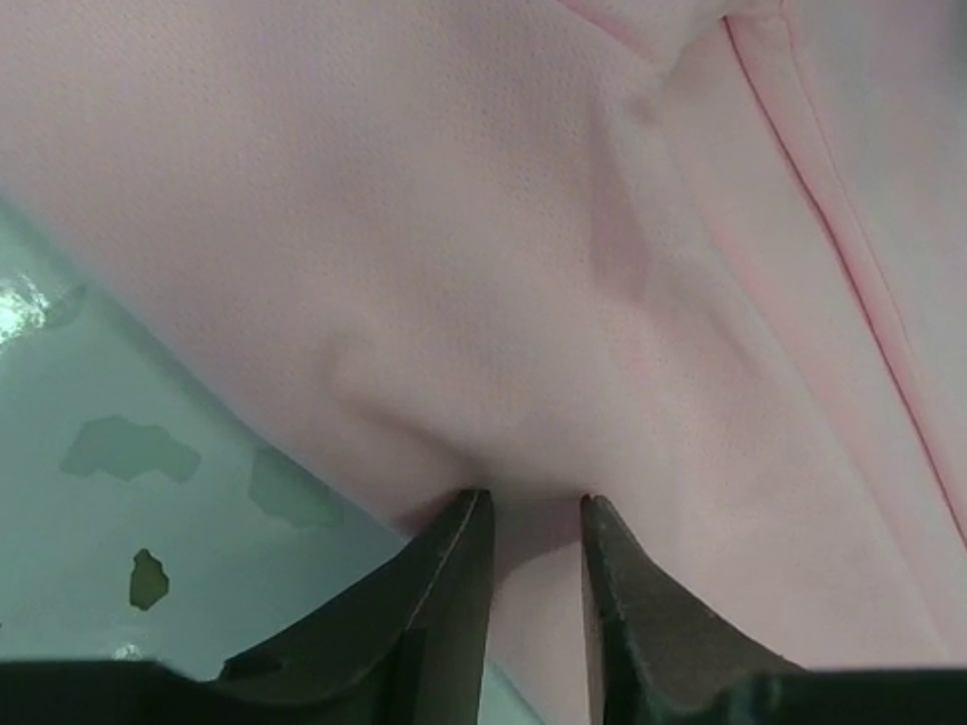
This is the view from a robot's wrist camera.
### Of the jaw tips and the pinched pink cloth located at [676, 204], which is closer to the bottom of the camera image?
The jaw tips.

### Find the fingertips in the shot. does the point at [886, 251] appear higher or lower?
Higher.

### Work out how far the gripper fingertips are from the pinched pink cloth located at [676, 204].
7 cm.

